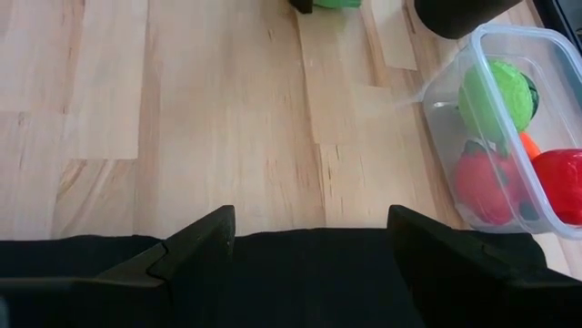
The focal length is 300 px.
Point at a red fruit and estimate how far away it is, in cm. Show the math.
Position in the image: (479, 189)
Endpoints: (454, 170), (520, 200)
Size in pixels = √((520 − 454)² + (200 − 170)²) = 72 px
Physical size ≈ 5.7 cm
Distance from the camera = focal length × physical size ÷ size in pixels = 300 × 5.7 ÷ 72 = 23.8 cm
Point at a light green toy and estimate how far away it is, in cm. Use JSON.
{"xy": [512, 83], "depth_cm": 22.8}
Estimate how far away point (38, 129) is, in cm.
19.8
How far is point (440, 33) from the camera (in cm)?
34.9
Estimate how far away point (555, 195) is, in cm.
20.9
